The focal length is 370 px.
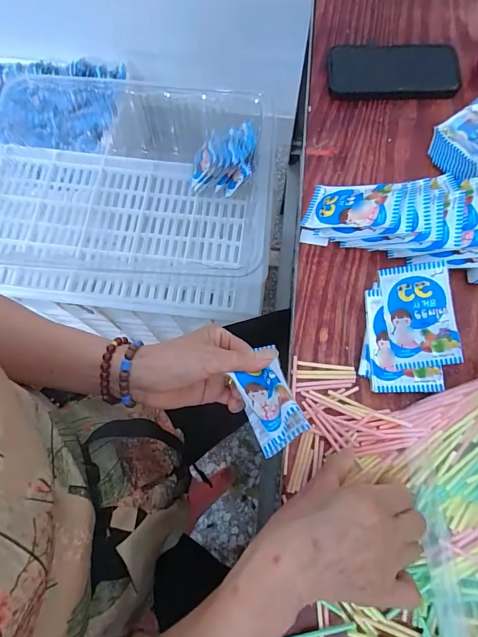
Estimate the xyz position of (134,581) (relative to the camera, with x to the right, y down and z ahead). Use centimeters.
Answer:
(-9.7, 24.4, 34.5)

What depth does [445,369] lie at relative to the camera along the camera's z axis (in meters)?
0.382

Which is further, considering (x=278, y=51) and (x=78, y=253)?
(x=278, y=51)

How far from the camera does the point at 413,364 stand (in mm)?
371

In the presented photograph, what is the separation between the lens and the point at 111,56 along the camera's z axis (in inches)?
38.97

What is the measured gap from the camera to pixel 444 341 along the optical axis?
370mm

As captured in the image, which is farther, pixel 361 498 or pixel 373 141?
pixel 373 141

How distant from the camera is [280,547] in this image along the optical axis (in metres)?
0.261

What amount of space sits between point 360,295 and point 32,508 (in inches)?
13.58

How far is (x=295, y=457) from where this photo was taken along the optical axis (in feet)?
1.175

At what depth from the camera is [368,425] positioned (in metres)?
0.357

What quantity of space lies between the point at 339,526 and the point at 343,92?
49.6cm

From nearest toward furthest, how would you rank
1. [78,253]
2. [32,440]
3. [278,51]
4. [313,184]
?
1. [32,440]
2. [313,184]
3. [78,253]
4. [278,51]

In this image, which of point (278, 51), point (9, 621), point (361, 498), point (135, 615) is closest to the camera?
point (9, 621)

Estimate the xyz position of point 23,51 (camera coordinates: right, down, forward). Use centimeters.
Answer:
(-59.1, -73.5, 100.4)

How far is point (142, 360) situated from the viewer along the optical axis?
1.043 ft

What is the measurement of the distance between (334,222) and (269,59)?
0.741 m

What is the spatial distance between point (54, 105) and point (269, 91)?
1.872ft

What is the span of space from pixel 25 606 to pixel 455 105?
25.19 inches

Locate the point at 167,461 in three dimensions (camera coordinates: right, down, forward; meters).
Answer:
(-0.089, 0.176, 0.457)

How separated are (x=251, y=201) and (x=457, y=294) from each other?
0.415 m

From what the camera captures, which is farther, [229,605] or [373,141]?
[373,141]

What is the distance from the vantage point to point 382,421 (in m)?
0.356
